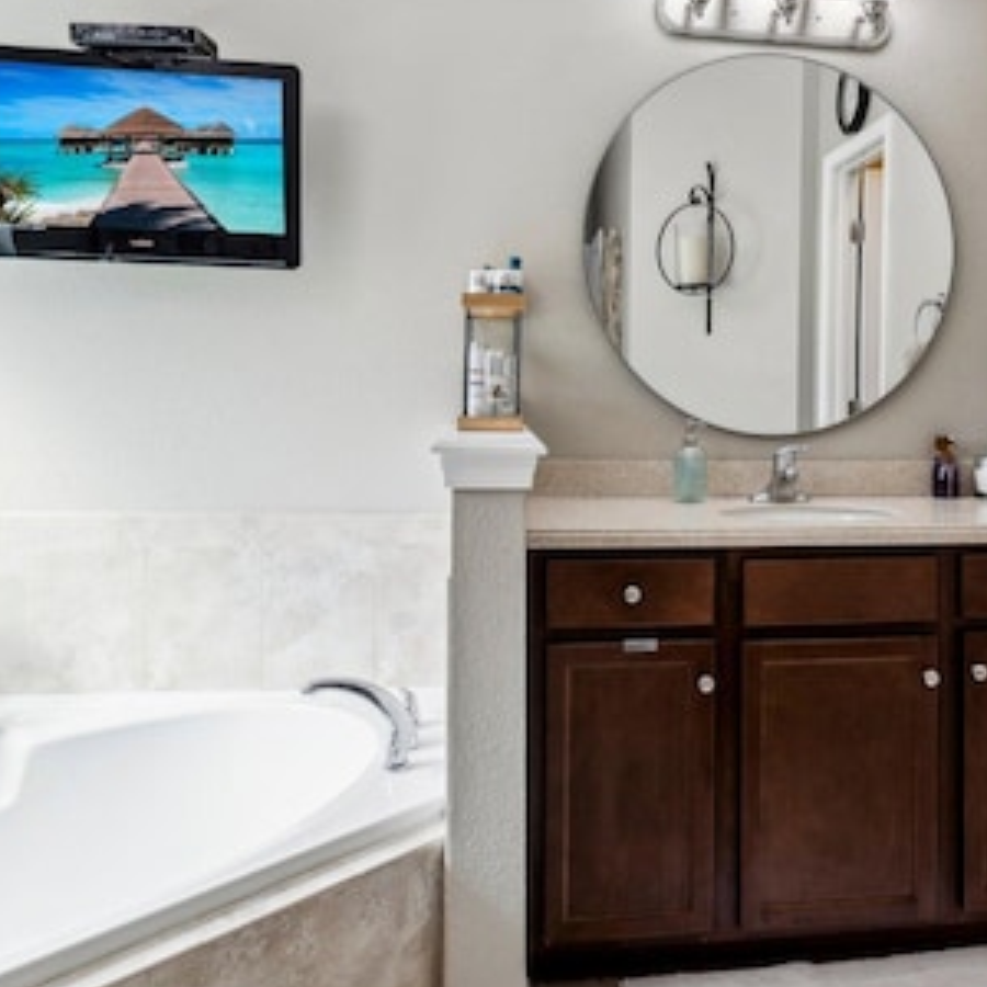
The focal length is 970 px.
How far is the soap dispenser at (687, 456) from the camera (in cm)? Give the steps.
Edge pixels: (689, 420), (689, 504)
Actual span ≈ 20.8 cm
Span in pixels = 504 - 420 = 84 px
Depth = focal length * actual span / span in pixels = 970 * 20.8 / 84 = 240.2 cm
